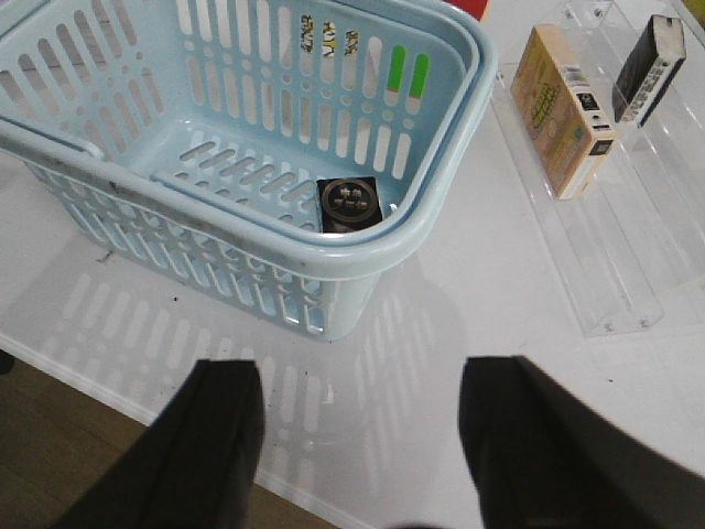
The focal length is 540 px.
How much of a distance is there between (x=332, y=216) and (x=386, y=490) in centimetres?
21.7

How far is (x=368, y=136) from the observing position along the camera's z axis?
50.4cm

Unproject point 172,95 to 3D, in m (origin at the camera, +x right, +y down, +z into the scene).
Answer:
(-0.167, -0.147, 0.514)

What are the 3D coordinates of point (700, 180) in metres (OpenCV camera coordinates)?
(0.347, -0.070, 0.541)

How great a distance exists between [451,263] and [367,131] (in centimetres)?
14.4

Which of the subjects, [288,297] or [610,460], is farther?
[288,297]

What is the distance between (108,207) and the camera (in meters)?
0.369

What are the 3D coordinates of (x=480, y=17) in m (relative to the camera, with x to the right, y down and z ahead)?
(0.129, -0.229, 0.535)

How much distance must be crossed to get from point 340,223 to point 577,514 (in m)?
0.389

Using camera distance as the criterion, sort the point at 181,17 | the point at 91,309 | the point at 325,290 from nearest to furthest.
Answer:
the point at 325,290 → the point at 91,309 → the point at 181,17

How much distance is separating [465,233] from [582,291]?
11.2 centimetres

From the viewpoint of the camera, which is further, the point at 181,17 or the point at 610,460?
the point at 181,17

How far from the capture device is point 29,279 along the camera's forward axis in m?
0.454

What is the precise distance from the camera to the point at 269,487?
379 millimetres

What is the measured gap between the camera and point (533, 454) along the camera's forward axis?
8.7 centimetres

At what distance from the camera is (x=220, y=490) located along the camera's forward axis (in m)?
0.078

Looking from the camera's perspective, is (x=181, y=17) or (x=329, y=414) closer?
(x=329, y=414)

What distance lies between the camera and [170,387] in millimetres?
412

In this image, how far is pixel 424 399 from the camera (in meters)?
0.418

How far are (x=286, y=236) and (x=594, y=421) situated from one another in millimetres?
198

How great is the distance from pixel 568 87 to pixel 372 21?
20.5 cm

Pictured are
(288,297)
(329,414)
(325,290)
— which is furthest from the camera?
(329,414)

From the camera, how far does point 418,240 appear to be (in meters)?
0.283
